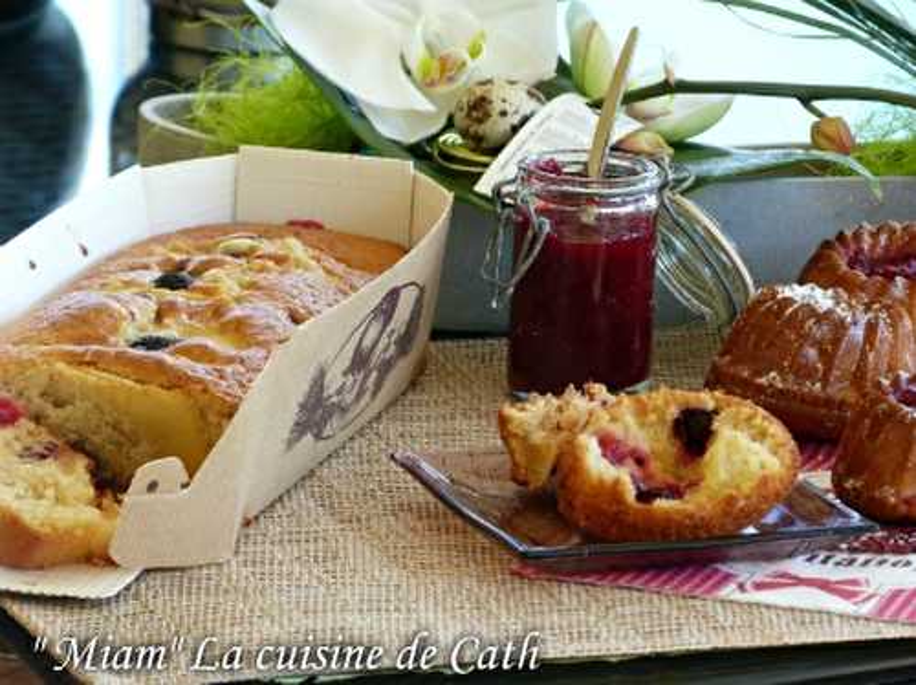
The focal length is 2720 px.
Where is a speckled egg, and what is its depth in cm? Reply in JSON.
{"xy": [495, 112], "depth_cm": 98.9}
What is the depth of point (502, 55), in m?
1.03
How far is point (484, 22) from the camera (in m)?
1.03
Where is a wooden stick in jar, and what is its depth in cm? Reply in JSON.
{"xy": [610, 107], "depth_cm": 89.6}
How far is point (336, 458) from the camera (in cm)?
89.6
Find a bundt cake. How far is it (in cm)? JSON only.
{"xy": [664, 464], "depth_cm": 82.7}
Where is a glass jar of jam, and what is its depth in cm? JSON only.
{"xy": [581, 271], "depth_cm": 91.4}
